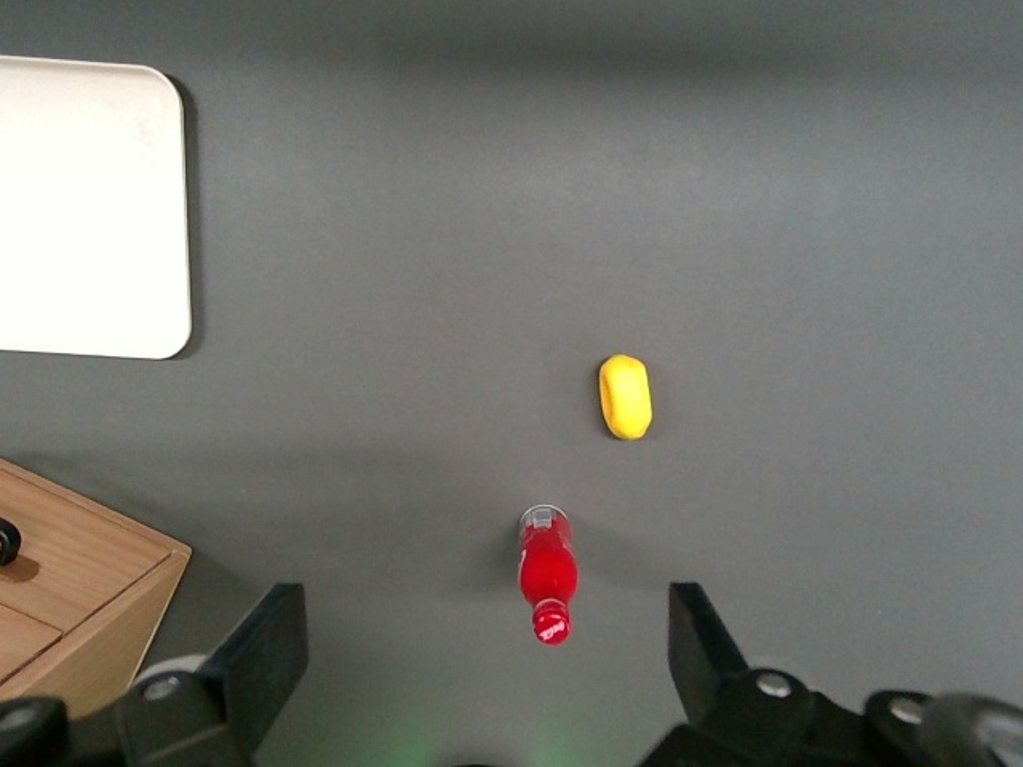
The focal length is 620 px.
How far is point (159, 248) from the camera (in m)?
0.586
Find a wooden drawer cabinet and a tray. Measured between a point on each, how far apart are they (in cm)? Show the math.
Wooden drawer cabinet: pixel (72, 600), depth ≈ 51.2 cm
Tray: pixel (90, 210), depth ≈ 57.8 cm
Offset in the image plane ≈ 34.8 cm
Depth offset = 57.8 - 51.2 = 6.6 cm
Straight-line distance = √(offset in the image plane² + depth offset²) = √(34.8² + 6.6²) = 35.4 cm
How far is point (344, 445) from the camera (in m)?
0.628
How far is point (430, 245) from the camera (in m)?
0.591
